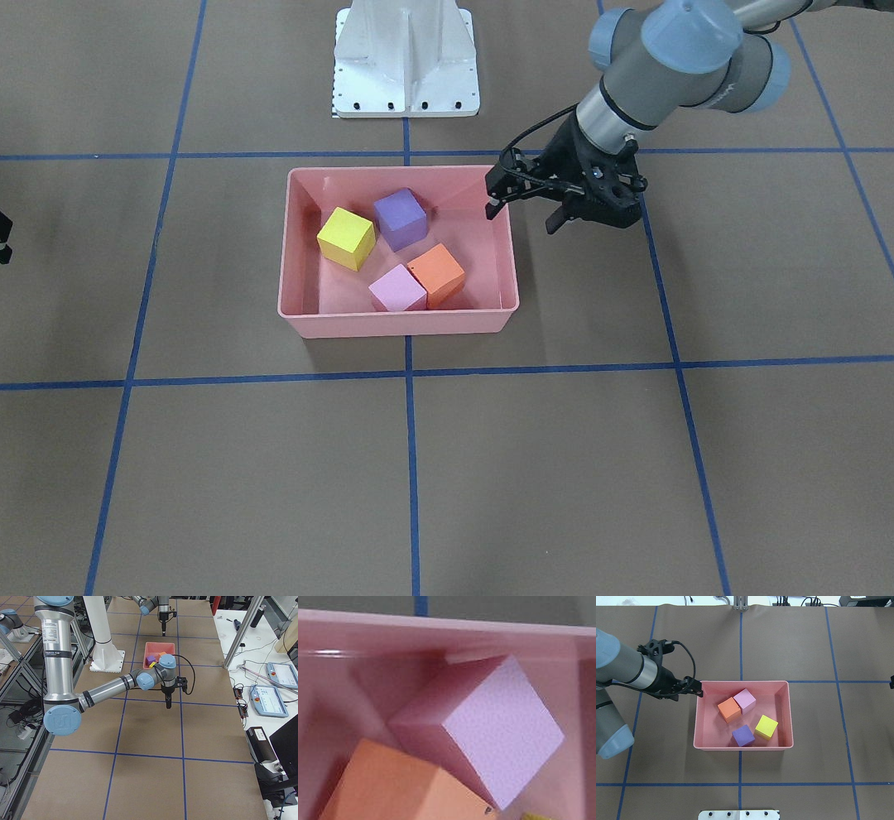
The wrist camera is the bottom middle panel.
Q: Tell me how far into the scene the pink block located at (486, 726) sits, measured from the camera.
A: 29.0cm.
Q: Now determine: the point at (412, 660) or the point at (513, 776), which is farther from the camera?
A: The point at (412, 660).
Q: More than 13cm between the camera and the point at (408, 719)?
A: Yes.
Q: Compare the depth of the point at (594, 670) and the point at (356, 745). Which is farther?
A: The point at (594, 670).
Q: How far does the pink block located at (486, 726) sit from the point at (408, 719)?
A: 4.8cm.
